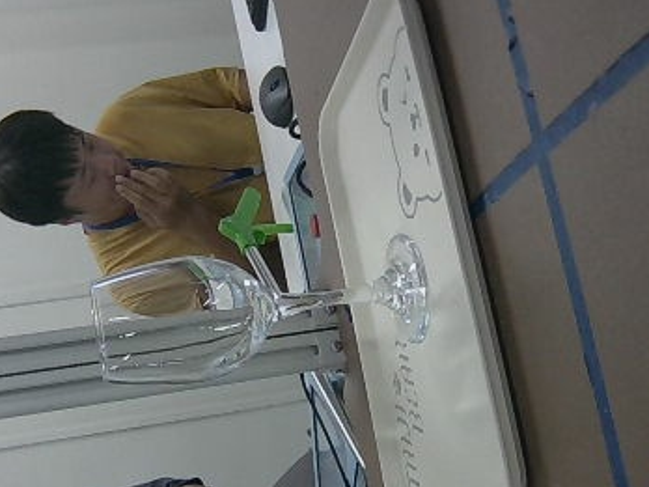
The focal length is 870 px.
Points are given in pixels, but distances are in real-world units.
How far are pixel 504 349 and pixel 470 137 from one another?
0.109 metres

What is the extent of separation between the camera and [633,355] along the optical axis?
32.6 centimetres

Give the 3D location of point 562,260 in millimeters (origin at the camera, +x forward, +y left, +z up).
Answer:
(370, -101, -7)

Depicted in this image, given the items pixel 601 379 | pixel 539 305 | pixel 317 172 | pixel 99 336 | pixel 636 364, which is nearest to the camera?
pixel 636 364

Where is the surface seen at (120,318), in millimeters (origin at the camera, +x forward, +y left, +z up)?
(499, 118, -43)

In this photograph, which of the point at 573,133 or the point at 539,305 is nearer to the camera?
the point at 573,133

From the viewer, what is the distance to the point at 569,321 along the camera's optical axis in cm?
37.0

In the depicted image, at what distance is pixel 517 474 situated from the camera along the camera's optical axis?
415 mm

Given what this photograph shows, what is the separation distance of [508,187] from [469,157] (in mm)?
46

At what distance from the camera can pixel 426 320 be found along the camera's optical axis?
1.749ft

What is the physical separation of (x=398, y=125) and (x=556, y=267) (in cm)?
19.4

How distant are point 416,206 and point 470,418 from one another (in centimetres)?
13.2

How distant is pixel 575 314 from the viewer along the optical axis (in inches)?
14.33

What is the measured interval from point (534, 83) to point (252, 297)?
214 millimetres

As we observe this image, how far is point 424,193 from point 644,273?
0.694 feet

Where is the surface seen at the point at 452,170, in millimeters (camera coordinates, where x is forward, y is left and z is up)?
(453, -66, 37)

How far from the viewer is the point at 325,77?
69.9 centimetres

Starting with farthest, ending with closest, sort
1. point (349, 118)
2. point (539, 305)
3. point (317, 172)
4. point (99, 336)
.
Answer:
point (317, 172) > point (349, 118) > point (99, 336) > point (539, 305)

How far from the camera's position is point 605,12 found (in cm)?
32.2

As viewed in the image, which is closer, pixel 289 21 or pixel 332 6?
pixel 332 6

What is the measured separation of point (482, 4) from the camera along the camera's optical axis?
0.417 m

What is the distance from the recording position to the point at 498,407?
425mm

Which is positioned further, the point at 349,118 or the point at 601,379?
the point at 349,118
